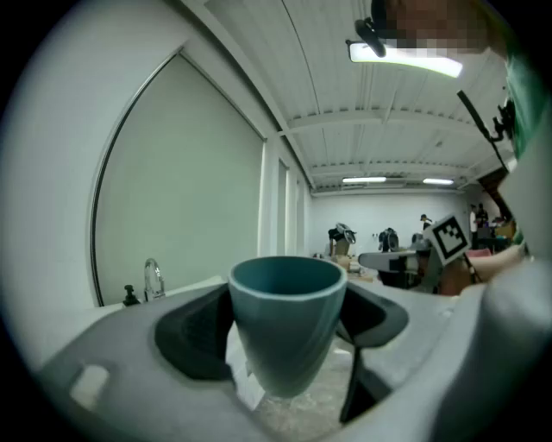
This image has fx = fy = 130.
At which pixel can you see the teal cup, and how far away, in centimeters?
Answer:
<285, 325>, 7 cm
Give an estimate of the distance between point <255, 231> and point <247, 123>.
Answer:
Somewhere around 151 cm.
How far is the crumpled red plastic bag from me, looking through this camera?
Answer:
This photo doesn't show any crumpled red plastic bag.
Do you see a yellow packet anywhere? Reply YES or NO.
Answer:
NO.
